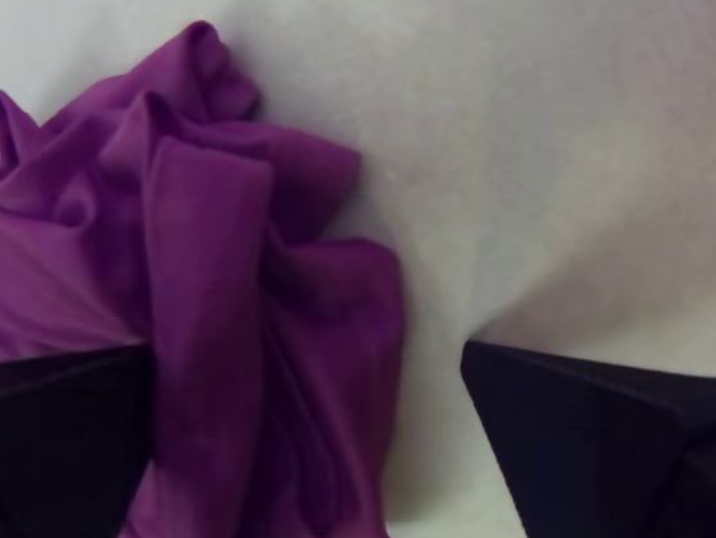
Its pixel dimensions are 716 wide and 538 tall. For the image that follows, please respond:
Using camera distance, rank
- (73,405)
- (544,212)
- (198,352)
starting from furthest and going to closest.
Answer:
(544,212), (198,352), (73,405)

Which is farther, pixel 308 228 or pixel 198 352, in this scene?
pixel 308 228

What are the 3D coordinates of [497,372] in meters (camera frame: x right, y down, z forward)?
(0.030, 0.022, 0.090)

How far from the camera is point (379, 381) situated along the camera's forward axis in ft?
0.347

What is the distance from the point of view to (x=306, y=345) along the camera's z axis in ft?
0.311

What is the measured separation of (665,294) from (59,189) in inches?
6.28

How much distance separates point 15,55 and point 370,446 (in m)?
0.198

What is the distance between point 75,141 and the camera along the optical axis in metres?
0.085

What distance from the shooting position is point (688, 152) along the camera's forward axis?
0.289 ft

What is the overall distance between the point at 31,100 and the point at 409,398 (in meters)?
0.177

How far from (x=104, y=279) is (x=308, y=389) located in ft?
0.167

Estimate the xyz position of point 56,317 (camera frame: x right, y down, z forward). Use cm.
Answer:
(-7.0, 1.3, 8.5)

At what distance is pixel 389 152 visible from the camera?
10.7 cm

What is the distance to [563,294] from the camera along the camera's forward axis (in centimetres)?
10.7

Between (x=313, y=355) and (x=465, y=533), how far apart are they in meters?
0.101

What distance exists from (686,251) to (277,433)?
0.117 meters

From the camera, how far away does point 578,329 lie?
10.8cm

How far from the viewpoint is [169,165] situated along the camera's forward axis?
75 mm

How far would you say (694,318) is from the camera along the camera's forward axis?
99mm

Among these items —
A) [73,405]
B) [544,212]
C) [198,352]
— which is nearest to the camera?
[73,405]

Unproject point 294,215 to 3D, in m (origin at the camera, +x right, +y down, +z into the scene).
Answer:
(-0.014, -0.012, 0.098)

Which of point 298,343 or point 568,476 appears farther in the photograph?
point 298,343
